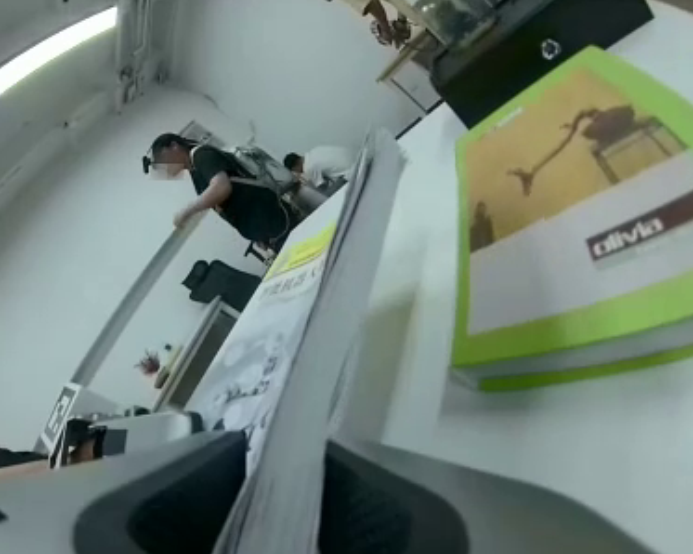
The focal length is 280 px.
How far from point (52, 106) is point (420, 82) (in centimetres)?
370.7

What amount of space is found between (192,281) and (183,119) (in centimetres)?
227.5

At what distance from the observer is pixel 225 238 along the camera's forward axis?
2980 millimetres

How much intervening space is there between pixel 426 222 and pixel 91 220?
10.363 ft

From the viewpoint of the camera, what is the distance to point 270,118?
3.298m

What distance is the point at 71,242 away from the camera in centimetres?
187.2

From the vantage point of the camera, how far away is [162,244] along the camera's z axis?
2.468 meters

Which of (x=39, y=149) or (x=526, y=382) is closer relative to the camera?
(x=526, y=382)

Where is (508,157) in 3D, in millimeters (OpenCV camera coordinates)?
(126, -90, 203)

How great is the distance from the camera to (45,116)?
5.072ft

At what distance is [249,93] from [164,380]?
3401 mm

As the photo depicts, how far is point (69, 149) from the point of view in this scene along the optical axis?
199.3 cm

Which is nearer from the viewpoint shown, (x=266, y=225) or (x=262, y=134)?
(x=266, y=225)

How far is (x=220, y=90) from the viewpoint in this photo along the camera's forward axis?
3059mm

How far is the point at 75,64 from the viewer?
1548mm

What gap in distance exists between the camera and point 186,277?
236.0cm

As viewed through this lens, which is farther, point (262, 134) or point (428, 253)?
point (262, 134)

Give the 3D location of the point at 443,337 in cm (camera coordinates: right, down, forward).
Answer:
(7.0, 4.2, 20.2)

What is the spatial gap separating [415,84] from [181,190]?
2.740 metres

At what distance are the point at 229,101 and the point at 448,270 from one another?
13.322 ft

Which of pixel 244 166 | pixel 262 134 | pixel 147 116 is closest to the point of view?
pixel 244 166

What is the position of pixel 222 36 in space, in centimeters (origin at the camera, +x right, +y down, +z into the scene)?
(-124.2, -283.2, 248.1)

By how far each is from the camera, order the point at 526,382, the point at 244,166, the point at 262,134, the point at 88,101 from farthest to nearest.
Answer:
1. the point at 262,134
2. the point at 88,101
3. the point at 244,166
4. the point at 526,382
